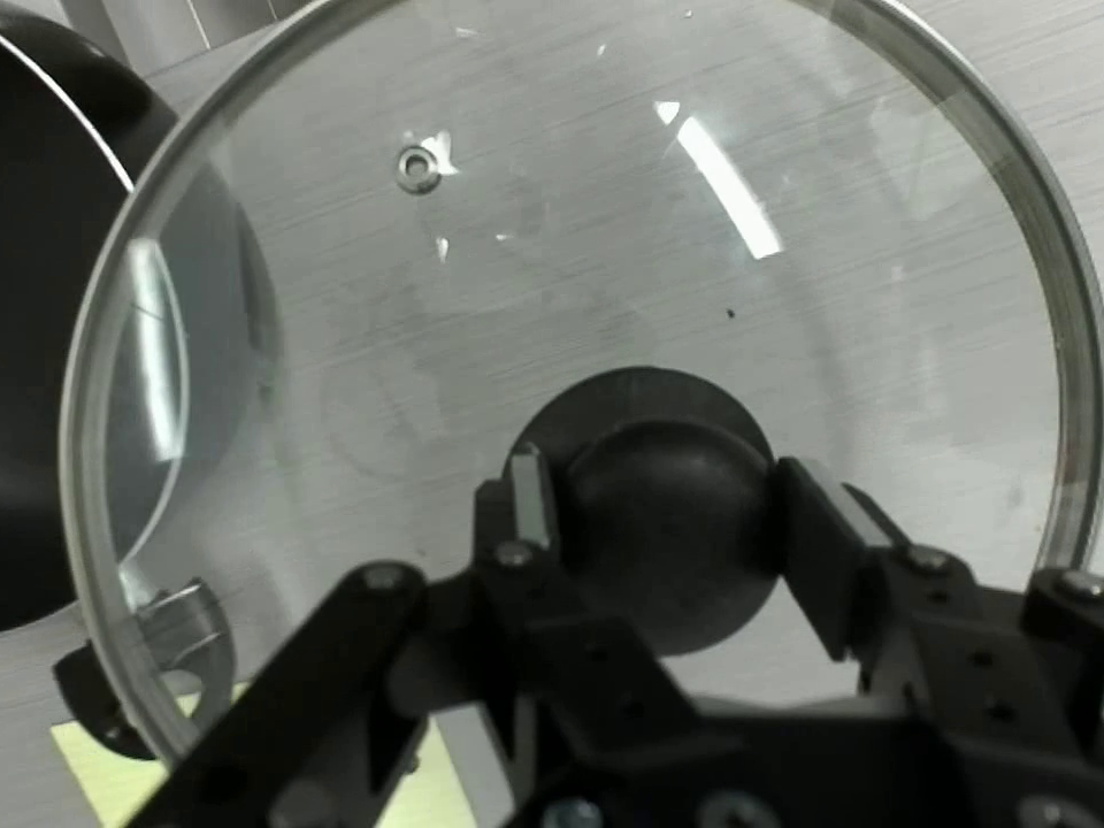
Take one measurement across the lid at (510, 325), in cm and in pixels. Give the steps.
Actual size ~ 24.0 cm
Edge pixels: (65, 418), (1068, 210)
Size in the image = sqrt((1068 - 65)**2 + (418 - 210)**2) = 1024 px
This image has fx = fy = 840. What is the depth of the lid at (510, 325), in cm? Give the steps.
Distance from the camera = focal length * actual size / size in the image = 840 * 24.0 / 1024 = 19.7 cm
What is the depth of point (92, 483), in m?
0.202
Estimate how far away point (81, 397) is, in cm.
19.8
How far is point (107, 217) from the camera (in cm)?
38.2
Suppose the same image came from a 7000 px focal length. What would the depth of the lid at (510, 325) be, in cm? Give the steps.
Distance from the camera = focal length * actual size / size in the image = 7000 * 24.0 / 1024 = 164.1 cm
